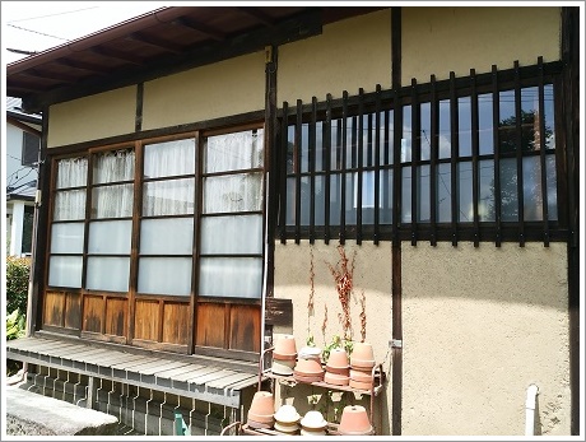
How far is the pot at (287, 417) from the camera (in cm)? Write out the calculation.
Endpoints: (287, 404), (287, 434)
Physical size ≈ 17.2 cm
Size in the image = 434 - 404 = 30 px
Focal length ≈ 440 px
Distance from the camera = focal length × physical size / size in the image = 440 × 17.2 / 30 = 252.3 cm
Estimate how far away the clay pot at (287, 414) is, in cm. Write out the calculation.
Endpoints: (273, 417), (301, 417)
Physical size ≈ 15.8 cm
Size in the image = 301 - 273 = 28 px
Distance from the camera = focal length × physical size / size in the image = 440 × 15.8 / 28 = 248.3 cm
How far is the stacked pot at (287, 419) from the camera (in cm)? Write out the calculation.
Endpoints: (287, 404), (287, 434)
Physical size ≈ 17.3 cm
Size in the image = 434 - 404 = 30 px
Distance from the camera = focal length × physical size / size in the image = 440 × 17.3 / 30 = 253.7 cm
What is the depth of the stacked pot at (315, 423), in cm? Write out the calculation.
Endpoints: (300, 423), (327, 423)
Physical size ≈ 15.4 cm
Size in the image = 327 - 300 = 27 px
Distance from the camera = focal length × physical size / size in the image = 440 × 15.4 / 27 = 251.0 cm
